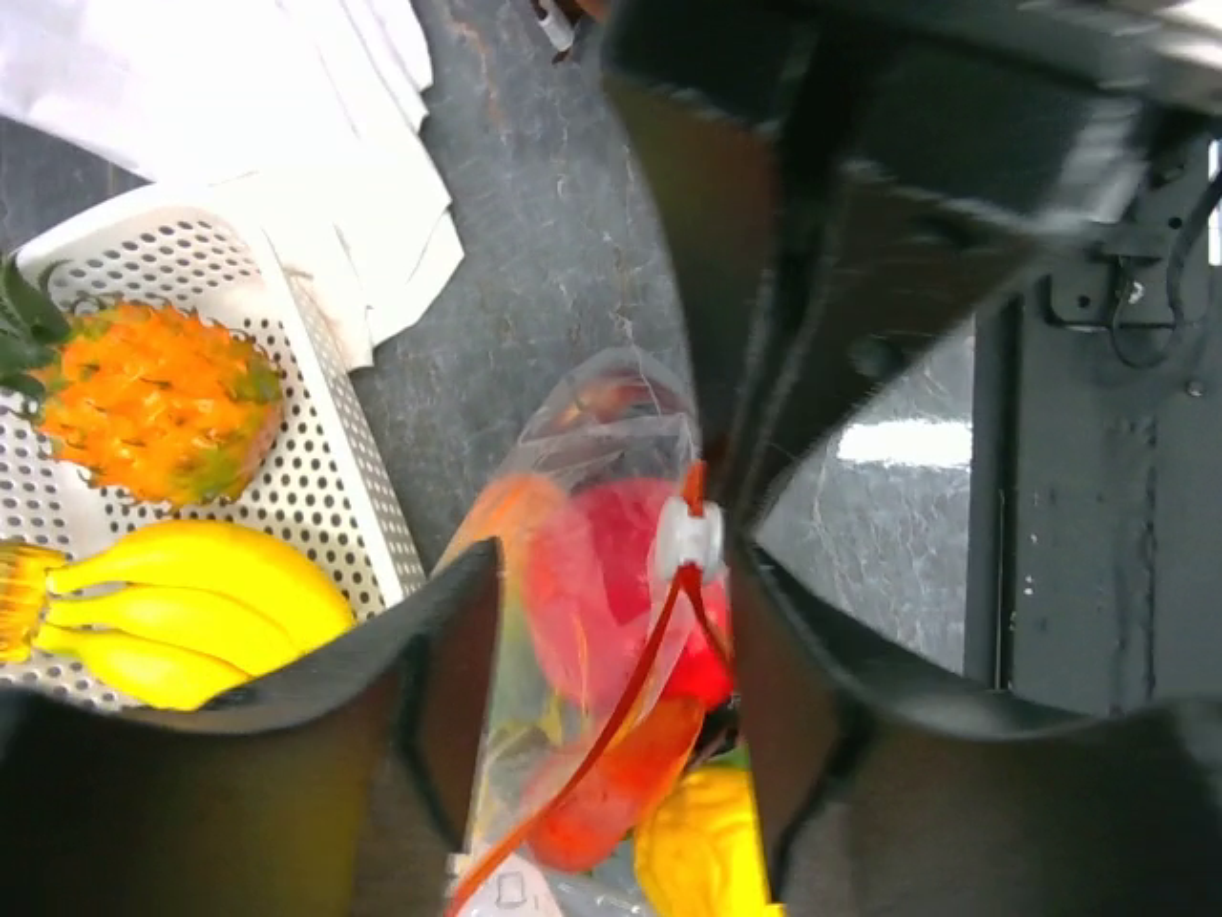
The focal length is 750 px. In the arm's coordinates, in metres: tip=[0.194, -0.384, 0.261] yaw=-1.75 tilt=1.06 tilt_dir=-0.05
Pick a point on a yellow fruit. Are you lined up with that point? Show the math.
Yellow fruit: at (167, 677)
Where the gripper would land if lowered straight down: (725, 572)
Offset right in the image: about -0.293 m
Offset up in the image: about -0.055 m
Image right, in the arm's axes = (cos(yaw), sin(yaw)) = (cos(-1.75), sin(-1.75)) = (-0.178, -0.984)
Image up, in the arm's axes = (-sin(yaw), cos(yaw)) = (0.984, -0.178)
Move = offset right * image right + offset up * image up = -0.293 * (-0.178, -0.984) + (-0.055) * (0.984, -0.178) = (-0.002, 0.298) m
Target = tip + move = (0.194, -0.384) + (-0.002, 0.298) = (0.192, -0.086) m
Distance to move = sqrt((-0.002)^2 + 0.298^2) = 0.298 m
Lined up (within 0.02 m)? 0.298 >= 0.02, so no
